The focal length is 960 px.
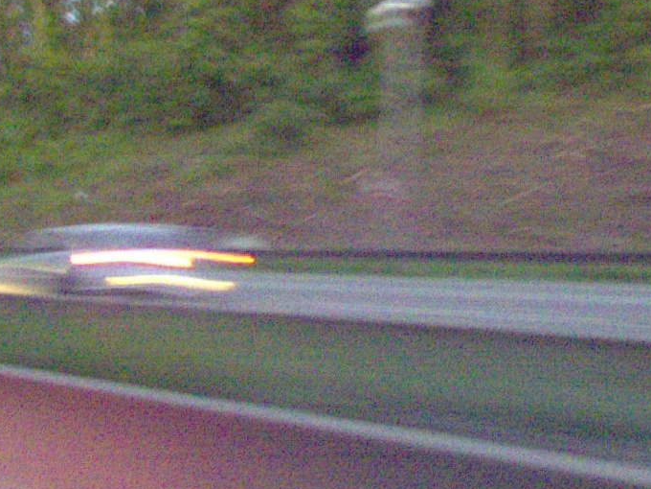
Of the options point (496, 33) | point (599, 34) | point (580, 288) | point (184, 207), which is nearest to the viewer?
point (580, 288)

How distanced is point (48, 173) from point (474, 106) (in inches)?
1426

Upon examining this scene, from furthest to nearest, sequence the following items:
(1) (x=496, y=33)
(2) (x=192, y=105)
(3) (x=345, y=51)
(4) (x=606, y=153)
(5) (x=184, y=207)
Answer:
1. (3) (x=345, y=51)
2. (2) (x=192, y=105)
3. (1) (x=496, y=33)
4. (5) (x=184, y=207)
5. (4) (x=606, y=153)

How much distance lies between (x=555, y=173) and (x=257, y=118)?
107 feet

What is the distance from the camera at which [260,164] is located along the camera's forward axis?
58161mm

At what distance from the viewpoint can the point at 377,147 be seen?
54.0 metres

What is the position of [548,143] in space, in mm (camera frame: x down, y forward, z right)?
(-4573, 44106, 10358)

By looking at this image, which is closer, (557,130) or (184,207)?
(557,130)

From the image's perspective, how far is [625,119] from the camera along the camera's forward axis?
45079 millimetres

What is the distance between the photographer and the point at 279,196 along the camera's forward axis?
51.1 metres

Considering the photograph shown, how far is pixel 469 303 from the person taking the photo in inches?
670

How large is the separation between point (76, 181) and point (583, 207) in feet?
133

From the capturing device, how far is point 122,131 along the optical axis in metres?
77.9

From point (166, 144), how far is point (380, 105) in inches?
781

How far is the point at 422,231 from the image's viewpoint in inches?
1585

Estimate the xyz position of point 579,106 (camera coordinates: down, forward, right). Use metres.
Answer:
(-6.91, 48.90, 13.13)

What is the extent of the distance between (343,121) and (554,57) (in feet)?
44.7

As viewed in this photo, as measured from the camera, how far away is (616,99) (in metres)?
48.0

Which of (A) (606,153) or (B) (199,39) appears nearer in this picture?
(A) (606,153)

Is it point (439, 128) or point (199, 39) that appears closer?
point (439, 128)

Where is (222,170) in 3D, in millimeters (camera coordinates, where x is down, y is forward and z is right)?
(-4400, 58384, -6284)

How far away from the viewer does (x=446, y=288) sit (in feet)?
71.3

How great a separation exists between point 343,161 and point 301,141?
6426 millimetres
